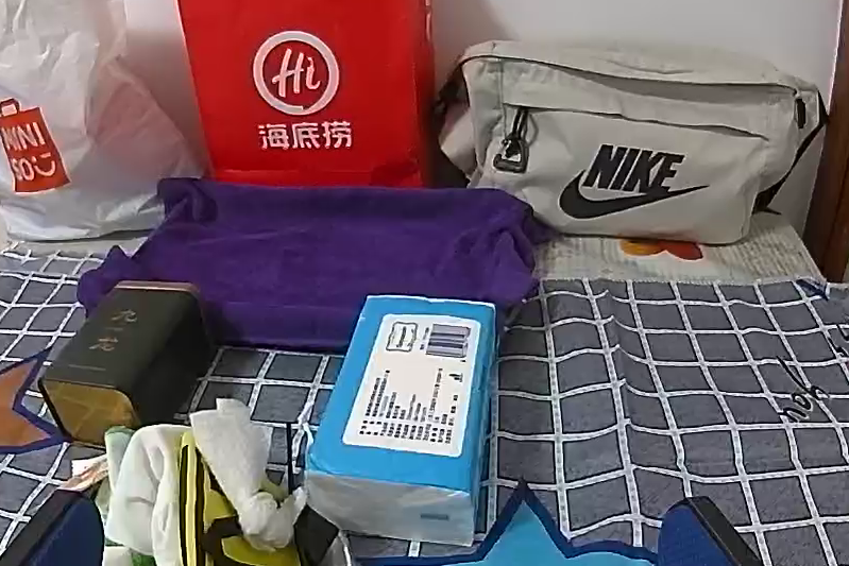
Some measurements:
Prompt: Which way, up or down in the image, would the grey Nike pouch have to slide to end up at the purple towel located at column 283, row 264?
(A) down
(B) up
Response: A

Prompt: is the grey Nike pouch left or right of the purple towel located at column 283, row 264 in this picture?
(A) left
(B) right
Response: B

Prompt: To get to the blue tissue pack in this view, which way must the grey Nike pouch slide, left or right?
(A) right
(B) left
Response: B

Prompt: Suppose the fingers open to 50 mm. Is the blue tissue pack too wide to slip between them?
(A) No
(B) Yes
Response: B

